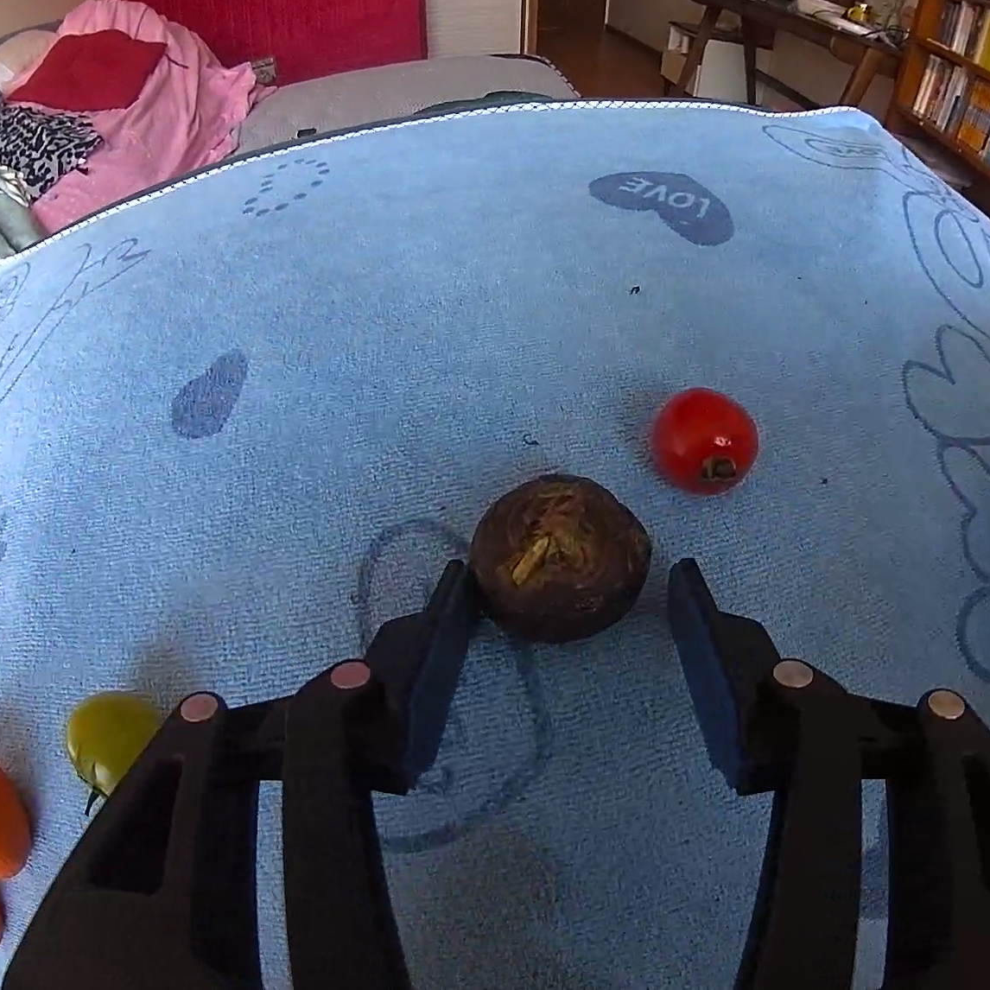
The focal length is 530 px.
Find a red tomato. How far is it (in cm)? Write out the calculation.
Location: (704, 441)
Endpoints: (658, 415), (748, 470)
Span in the image = √((748 - 658)² + (470 - 415)²) = 105 px
Physical span ≈ 2.8 cm
Distance = focal length · physical span / span in the image = 530 · 2.8 / 105 = 14.1 cm
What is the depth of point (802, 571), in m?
0.132
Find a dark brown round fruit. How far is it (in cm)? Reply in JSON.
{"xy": [560, 559], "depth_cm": 10.7}
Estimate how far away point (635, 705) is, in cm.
11.1
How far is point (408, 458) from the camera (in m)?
0.145
